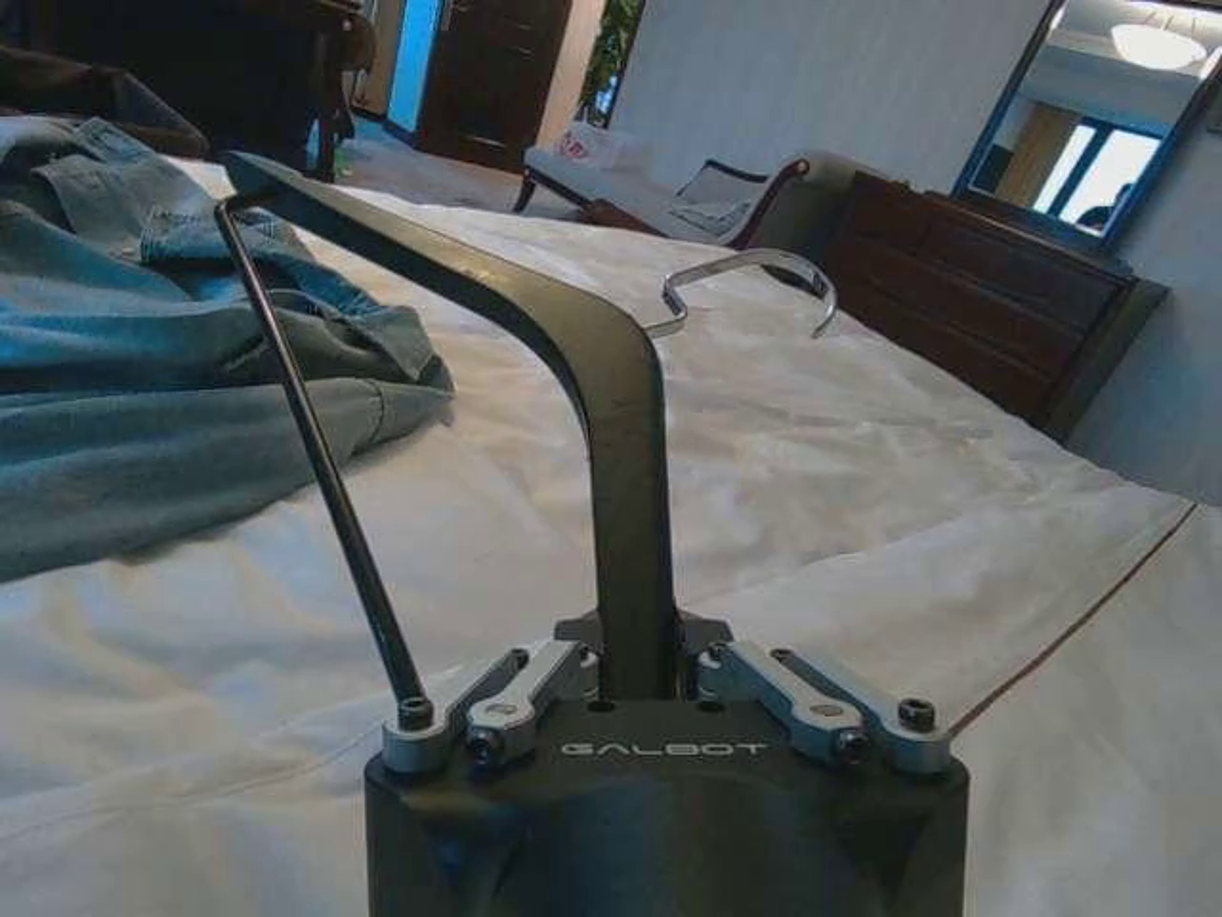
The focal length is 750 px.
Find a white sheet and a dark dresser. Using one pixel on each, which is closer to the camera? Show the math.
White sheet: pixel (193, 692), depth ≈ 38.0 cm
Dark dresser: pixel (1033, 319), depth ≈ 267.6 cm
Compare the depths: 38.0 < 267.6
Closer to the camera: white sheet
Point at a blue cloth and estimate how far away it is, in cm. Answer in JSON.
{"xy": [146, 425], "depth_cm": 48.0}
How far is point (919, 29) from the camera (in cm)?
330.9
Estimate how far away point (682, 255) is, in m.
1.647
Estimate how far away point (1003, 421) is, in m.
1.375
